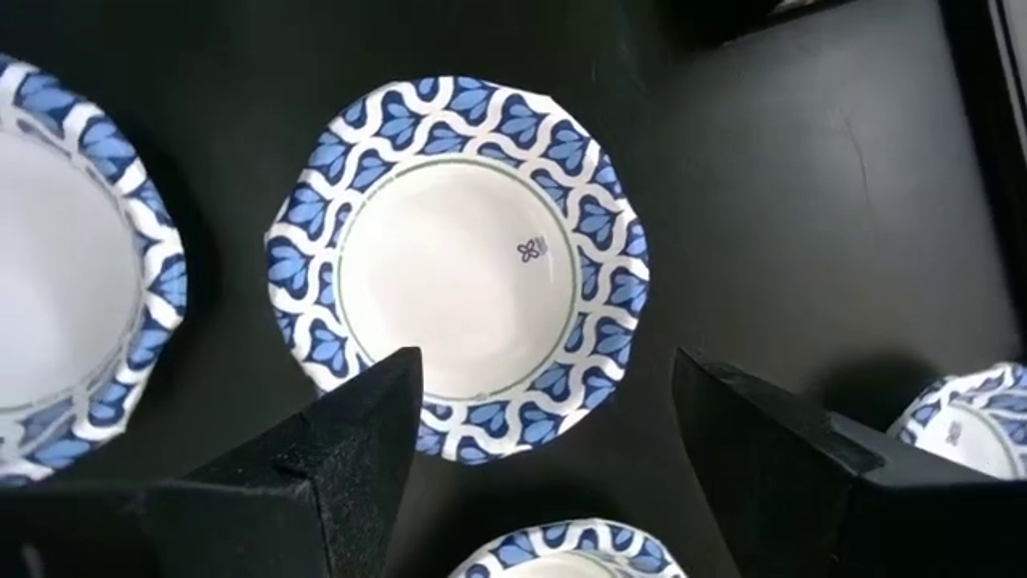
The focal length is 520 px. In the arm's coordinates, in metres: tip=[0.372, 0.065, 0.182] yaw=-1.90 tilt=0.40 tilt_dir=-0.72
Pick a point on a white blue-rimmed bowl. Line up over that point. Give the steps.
White blue-rimmed bowl: at (90, 262)
Spot straight below the gripper: (478, 321)
Gap right in the picture ≈ -0.186 m
Gap up in the picture ≈ 0.031 m
Picture right, in the arm's axes = (cos(yaw), sin(yaw)) = (cos(-1.90), sin(-1.90)) = (-0.323, -0.946)
Picture up, in the arm's axes = (-sin(yaw), cos(yaw)) = (0.946, -0.323)
Move = gap right × picture right + gap up × picture up = -0.186 × (-0.323, -0.946) + 0.031 × (0.946, -0.323) = (0.089, 0.166) m
Goal = tip + move = (0.372, 0.065) + (0.089, 0.166) = (0.461, 0.231) m
Distance to move = √(0.089² + 0.166²) = 0.188 m
Lined up before moving (within 0.02 m)? 0.188 ≥ 0.02, so no
